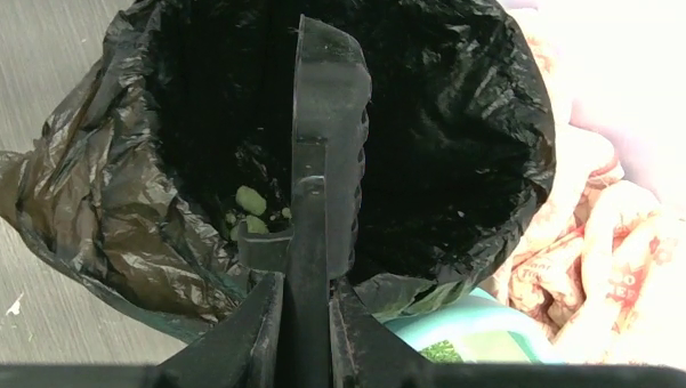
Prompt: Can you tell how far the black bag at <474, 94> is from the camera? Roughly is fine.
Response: 0.31 m

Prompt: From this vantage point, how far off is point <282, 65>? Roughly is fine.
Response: 0.37 m

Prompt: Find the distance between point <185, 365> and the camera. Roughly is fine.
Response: 0.08 m

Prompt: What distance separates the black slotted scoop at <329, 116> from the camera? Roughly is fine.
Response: 0.16 m

